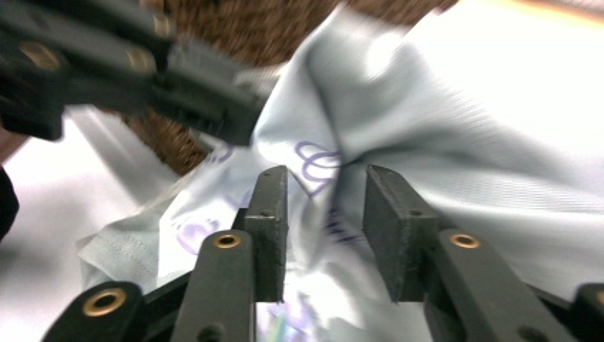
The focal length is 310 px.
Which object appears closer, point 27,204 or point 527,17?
point 27,204

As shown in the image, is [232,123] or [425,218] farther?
[232,123]

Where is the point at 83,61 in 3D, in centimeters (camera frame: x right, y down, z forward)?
(-5.9, -2.9, 8.3)

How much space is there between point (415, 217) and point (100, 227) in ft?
0.652

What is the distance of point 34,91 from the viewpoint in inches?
3.18

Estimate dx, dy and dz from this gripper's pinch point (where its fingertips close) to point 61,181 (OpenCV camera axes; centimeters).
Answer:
(-18.0, 0.1, 10.7)

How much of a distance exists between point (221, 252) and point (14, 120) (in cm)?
8.1

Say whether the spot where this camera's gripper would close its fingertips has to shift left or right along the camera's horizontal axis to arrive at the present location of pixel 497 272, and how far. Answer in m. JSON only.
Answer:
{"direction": "right", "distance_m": 0.027}

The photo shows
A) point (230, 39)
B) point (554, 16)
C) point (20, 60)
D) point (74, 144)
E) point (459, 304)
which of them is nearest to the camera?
point (459, 304)

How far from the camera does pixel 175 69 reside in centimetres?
9.3

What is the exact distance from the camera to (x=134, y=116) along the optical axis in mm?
98

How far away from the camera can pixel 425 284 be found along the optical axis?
0.068 meters

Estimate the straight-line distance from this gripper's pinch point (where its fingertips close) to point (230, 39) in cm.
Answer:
11.6

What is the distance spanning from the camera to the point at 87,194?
21.1 cm

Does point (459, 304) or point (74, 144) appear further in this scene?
point (74, 144)

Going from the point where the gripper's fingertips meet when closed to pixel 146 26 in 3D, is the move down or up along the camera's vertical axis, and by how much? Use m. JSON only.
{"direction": "up", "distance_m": 0.052}

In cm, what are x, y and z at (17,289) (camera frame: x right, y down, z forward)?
(-15.7, 6.6, 17.1)

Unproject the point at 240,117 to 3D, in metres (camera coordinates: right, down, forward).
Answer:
(-0.018, -0.015, 0.090)

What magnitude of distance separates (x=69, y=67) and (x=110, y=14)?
23 mm

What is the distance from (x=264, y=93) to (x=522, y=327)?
8.0 cm

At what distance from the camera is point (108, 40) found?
0.290 feet

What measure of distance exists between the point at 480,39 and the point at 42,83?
0.365 metres

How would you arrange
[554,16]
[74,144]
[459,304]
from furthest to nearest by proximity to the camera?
[554,16], [74,144], [459,304]

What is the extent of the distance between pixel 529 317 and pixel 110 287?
7.4 centimetres

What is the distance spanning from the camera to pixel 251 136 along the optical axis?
97 millimetres

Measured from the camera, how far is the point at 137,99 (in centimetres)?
9.3

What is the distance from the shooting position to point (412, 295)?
0.230ft
